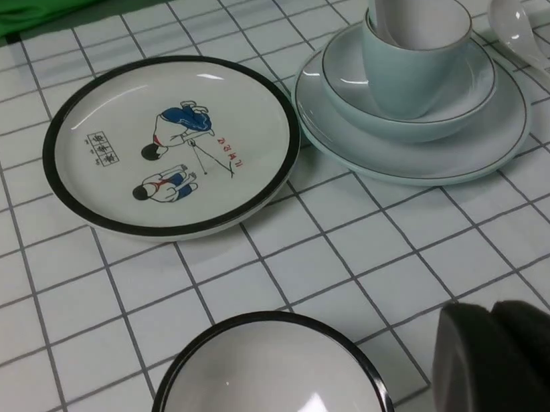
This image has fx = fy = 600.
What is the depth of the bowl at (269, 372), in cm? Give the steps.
Actual size ~ 10.1 cm
Opposite edges: (168, 369), (375, 369)
Size in the image = 375 - 168 = 207 px
Depth = focal length * actual size / size in the image = 600 * 10.1 / 207 = 29.3 cm
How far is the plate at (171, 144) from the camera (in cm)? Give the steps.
Actual size ~ 18.7 cm
Opposite edges: (42, 159), (298, 137)
Size in the image = sqrt((298 - 42)**2 + (159 - 137)**2) = 257 px
Depth = focal length * actual size / size in the image = 600 * 18.7 / 257 = 43.7 cm
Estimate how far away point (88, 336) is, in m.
0.369
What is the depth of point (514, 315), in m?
0.108
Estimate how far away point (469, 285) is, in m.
0.385
